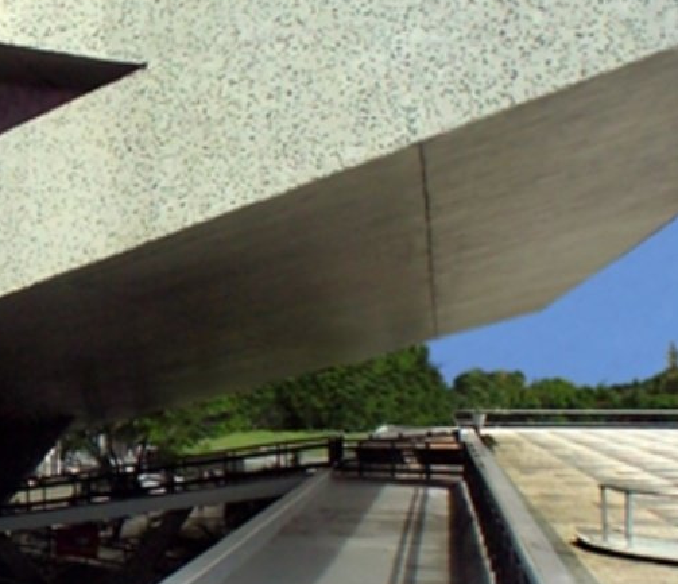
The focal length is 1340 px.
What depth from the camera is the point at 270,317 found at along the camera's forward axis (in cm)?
1309

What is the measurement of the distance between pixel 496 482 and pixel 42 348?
3859 millimetres

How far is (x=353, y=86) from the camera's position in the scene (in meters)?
6.20

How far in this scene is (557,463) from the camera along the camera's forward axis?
26.2 m

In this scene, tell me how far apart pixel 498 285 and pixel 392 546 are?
6761 mm

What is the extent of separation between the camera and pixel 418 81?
240 inches

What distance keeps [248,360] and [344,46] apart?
12.2 meters

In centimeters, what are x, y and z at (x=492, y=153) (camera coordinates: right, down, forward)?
(81, -73, 704)

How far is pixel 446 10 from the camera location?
20.0ft

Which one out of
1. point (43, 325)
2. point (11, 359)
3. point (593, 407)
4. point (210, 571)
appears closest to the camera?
point (210, 571)

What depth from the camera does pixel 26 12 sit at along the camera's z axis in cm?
688

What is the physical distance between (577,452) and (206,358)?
15.7 m

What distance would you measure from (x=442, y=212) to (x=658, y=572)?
4.66 metres

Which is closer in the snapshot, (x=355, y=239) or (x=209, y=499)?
(x=355, y=239)

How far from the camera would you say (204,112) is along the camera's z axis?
6493mm

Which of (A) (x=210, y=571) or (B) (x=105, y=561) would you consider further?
(B) (x=105, y=561)

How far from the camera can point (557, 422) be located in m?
46.6

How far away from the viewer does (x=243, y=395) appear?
159 ft

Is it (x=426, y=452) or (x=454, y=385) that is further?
(x=454, y=385)

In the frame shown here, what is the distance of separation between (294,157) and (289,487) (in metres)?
13.0

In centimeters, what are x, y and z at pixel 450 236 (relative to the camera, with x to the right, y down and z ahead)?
(88, -44, 1050)

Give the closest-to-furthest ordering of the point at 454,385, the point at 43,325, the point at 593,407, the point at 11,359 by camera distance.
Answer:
the point at 43,325 → the point at 11,359 → the point at 593,407 → the point at 454,385

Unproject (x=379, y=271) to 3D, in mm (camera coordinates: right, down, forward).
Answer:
(346, -177, 11454)
